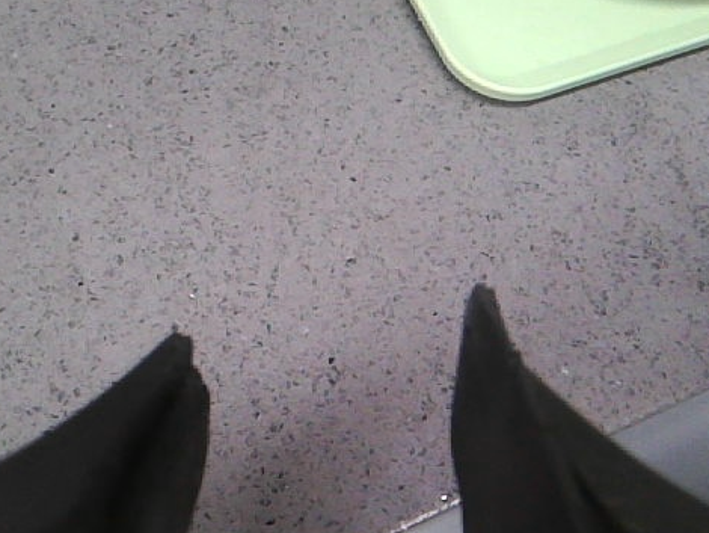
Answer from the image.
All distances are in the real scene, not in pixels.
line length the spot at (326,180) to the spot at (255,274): 5.2 centimetres.
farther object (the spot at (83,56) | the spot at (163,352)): The spot at (83,56).
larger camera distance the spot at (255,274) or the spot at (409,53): The spot at (409,53).
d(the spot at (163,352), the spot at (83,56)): 26.2 centimetres.
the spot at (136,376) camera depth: 10.0 centimetres.
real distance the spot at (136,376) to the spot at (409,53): 27.4 centimetres.
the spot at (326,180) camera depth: 31.2 centimetres.
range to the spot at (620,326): 29.6 centimetres.
